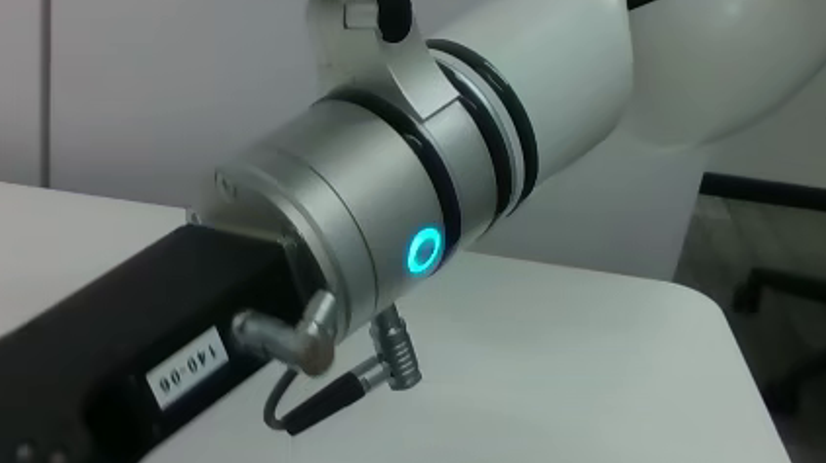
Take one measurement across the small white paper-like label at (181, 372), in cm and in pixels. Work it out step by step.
Actual span ~ 2.0 cm
Opposite edges: (152, 394), (222, 344)
Span in pixels = sqrt((222 - 152)**2 + (394 - 344)**2) = 86 px
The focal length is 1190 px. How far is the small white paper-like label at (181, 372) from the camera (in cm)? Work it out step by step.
Depth = focal length * actual span / span in pixels = 1190 * 2.0 / 86 = 27.7 cm
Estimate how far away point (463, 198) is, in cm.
30.8
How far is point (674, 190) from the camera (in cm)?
70.4
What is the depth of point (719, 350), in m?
0.617
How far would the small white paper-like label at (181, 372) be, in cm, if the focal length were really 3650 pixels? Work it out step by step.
Depth = focal length * actual span / span in pixels = 3650 * 2.0 / 86 = 84.9 cm
